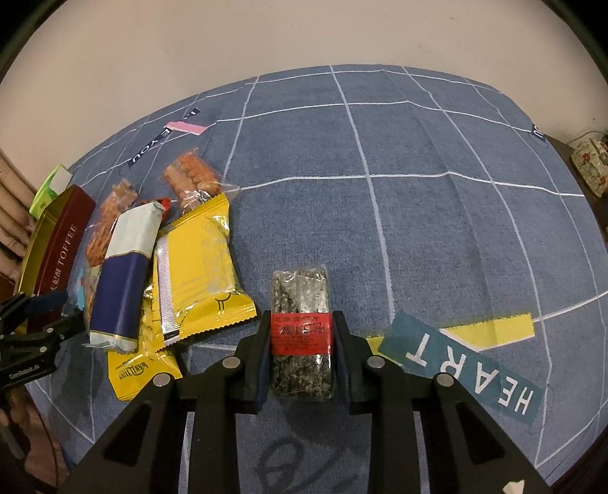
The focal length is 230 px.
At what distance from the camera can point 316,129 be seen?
209 millimetres

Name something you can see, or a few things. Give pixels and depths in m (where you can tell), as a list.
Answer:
- floral box (591, 160)
- red label (301, 335): 0.093 m

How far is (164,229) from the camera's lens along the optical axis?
0.154m

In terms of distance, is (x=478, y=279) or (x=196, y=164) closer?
(x=478, y=279)

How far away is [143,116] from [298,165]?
0.454 m

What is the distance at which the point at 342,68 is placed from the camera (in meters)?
0.283

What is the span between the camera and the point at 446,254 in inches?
5.27

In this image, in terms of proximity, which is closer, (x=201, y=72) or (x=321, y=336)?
(x=321, y=336)

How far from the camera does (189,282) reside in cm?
13.2

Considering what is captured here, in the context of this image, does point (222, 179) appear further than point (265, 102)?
No

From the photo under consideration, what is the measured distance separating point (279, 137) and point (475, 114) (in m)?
0.261

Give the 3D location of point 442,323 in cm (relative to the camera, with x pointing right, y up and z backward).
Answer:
(8.2, -3.8, -11.6)

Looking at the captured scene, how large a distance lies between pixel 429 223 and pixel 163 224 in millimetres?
219

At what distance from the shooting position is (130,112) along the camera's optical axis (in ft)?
1.110

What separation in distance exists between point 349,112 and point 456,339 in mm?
236

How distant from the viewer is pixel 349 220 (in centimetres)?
15.6

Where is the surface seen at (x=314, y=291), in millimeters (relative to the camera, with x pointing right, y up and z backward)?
(5, -14, -101)

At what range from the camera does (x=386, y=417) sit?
0.050 m
